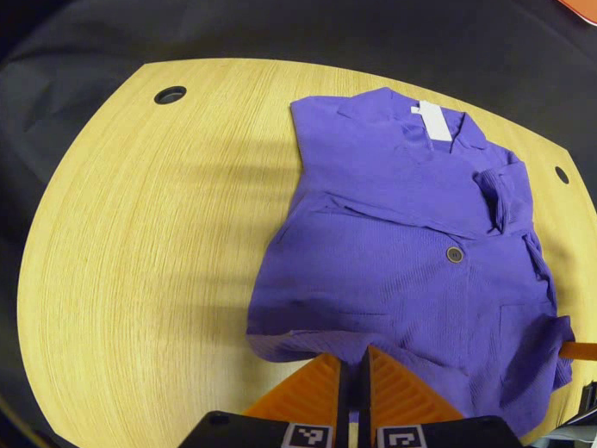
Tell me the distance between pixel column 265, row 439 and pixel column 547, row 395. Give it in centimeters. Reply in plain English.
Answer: The real-world distance between pixel column 265, row 439 and pixel column 547, row 395 is approximately 36.2 cm.
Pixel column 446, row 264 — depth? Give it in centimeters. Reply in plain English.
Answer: The picture puts pixel column 446, row 264 at a depth of 28.5 cm.
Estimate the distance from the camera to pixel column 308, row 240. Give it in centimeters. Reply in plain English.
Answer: Pixel column 308, row 240 lies at roughly 28.9 cm from the camera.
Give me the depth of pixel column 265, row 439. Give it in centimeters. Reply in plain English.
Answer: The depth of pixel column 265, row 439 is 5.8 cm.
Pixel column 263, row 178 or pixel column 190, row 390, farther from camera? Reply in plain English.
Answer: Between pixel column 263, row 178 and pixel column 190, row 390, the greater distance from the camera belongs to pixel column 263, row 178.
